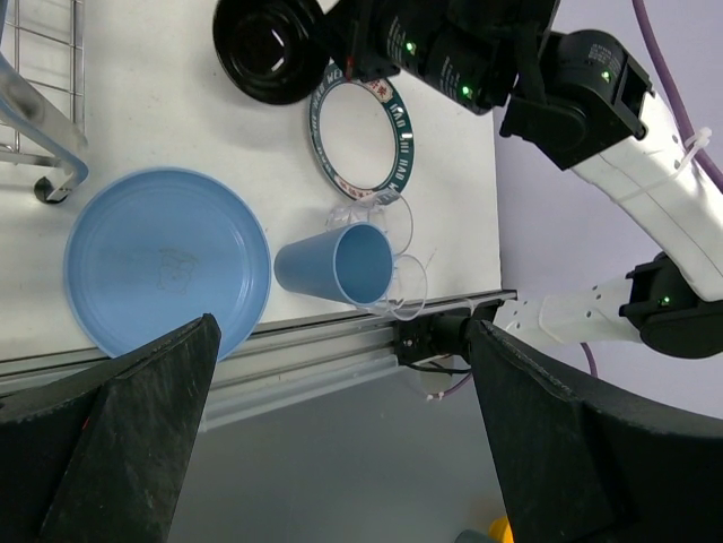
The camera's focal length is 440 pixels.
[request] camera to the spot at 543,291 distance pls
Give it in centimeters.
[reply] 89.8
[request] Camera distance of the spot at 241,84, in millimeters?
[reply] 408
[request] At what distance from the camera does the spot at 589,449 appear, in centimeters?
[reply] 7.1
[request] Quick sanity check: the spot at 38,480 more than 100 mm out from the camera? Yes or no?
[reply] no
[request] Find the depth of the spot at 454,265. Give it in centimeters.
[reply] 79.3
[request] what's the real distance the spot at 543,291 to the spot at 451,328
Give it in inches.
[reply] 13.0
